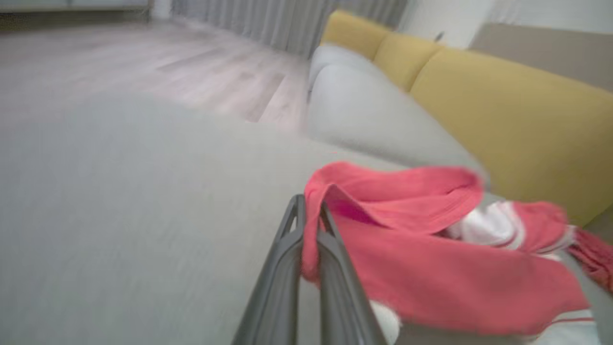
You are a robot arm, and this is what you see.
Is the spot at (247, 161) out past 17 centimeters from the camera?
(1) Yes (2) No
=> (1)
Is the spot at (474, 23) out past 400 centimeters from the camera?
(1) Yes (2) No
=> (2)
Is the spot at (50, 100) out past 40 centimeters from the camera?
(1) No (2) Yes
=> (2)
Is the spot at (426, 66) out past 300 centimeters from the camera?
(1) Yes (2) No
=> (2)
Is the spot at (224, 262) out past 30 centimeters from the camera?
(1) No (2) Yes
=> (1)
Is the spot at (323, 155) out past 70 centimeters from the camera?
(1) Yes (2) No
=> (2)
